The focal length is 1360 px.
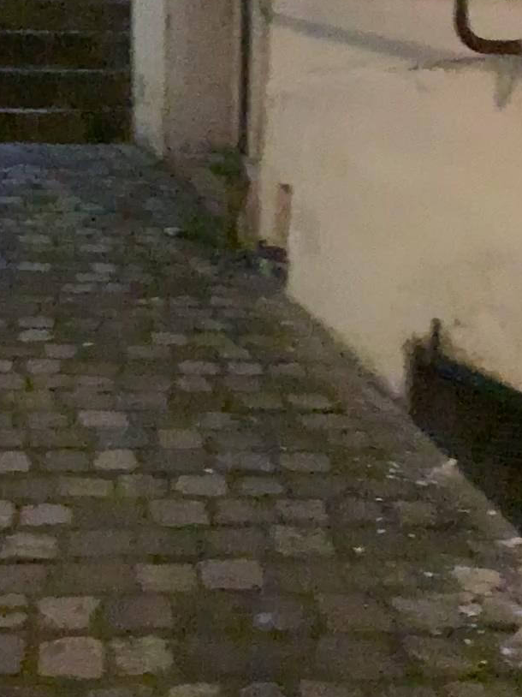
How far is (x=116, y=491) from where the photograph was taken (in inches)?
86.4

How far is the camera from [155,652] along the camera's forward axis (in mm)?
1735

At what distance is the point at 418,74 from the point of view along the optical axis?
2.60 metres

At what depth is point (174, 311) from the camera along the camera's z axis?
325 centimetres

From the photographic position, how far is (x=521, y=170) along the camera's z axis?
218 centimetres

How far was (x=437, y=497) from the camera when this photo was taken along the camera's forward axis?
2268mm

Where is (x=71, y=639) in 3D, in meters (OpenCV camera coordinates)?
(-0.24, 0.37, 1.75)

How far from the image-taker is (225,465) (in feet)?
7.64

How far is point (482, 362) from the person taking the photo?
2339 millimetres

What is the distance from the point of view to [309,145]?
335cm
